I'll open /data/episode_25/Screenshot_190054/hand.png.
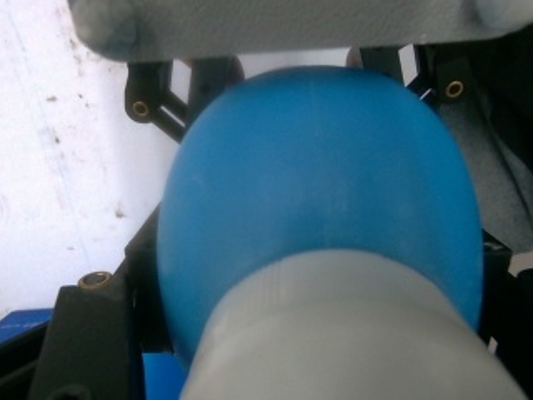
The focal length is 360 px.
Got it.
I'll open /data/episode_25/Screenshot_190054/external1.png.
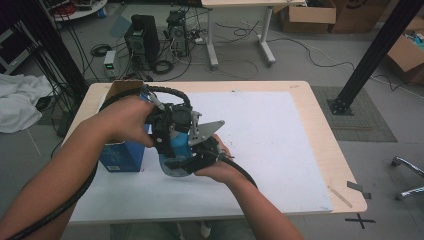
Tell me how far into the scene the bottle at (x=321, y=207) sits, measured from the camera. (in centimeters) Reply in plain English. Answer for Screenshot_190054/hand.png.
The bottle at (x=321, y=207) has a depth from the camera of 7.0 centimetres.
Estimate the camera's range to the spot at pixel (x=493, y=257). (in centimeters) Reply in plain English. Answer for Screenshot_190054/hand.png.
The camera sees the spot at pixel (x=493, y=257) at a depth of 8.9 centimetres.
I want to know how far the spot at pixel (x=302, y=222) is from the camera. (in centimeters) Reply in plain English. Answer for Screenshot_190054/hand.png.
The depth of the spot at pixel (x=302, y=222) is 7.0 centimetres.
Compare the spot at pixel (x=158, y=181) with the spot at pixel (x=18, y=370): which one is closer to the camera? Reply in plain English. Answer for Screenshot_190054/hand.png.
Out of the spot at pixel (x=158, y=181) and the spot at pixel (x=18, y=370), closest to the camera is the spot at pixel (x=18, y=370).
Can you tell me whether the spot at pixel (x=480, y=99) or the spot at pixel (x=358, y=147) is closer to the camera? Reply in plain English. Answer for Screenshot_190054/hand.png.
Out of the spot at pixel (x=480, y=99) and the spot at pixel (x=358, y=147), closest to the camera is the spot at pixel (x=358, y=147).
